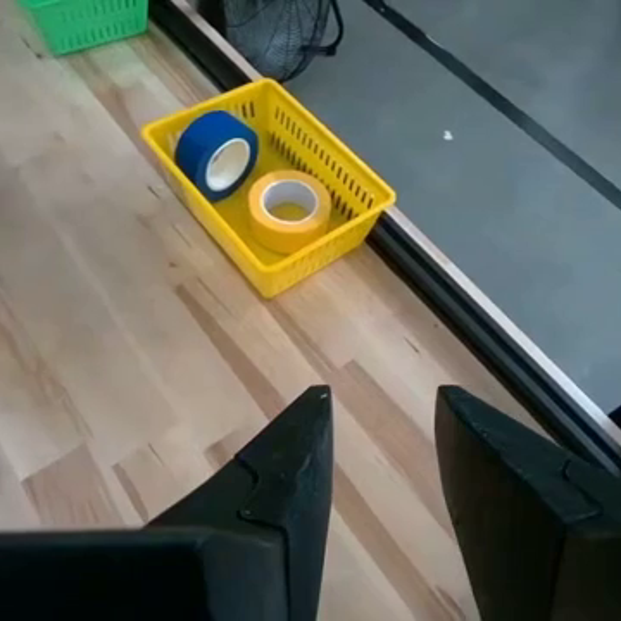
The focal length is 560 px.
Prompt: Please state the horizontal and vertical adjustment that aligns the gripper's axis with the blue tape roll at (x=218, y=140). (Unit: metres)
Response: The gripper should go 0.095 metres left and 0.031 metres up.

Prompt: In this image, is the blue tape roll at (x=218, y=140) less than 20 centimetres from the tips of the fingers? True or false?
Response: false

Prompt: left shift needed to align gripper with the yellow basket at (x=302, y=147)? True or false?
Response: true

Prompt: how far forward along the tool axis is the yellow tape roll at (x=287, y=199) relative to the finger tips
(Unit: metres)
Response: 0.334 metres or so.

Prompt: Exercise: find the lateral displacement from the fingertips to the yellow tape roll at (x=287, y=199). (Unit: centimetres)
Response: From here, 5.1 centimetres left.

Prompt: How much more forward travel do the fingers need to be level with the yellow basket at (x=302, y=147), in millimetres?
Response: About 352 millimetres along the axis.

